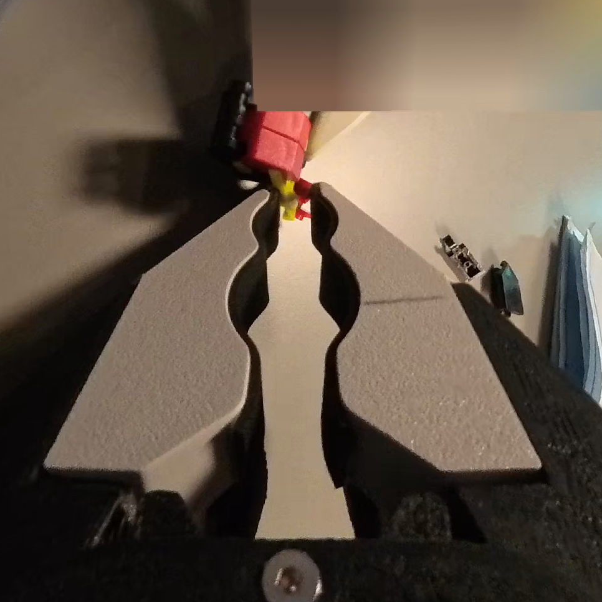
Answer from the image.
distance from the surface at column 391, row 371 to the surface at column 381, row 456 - 0.5 inches
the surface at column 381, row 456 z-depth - 2.8 inches
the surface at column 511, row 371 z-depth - 3.2 inches
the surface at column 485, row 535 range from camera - 2.4 inches
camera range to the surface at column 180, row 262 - 4.0 inches
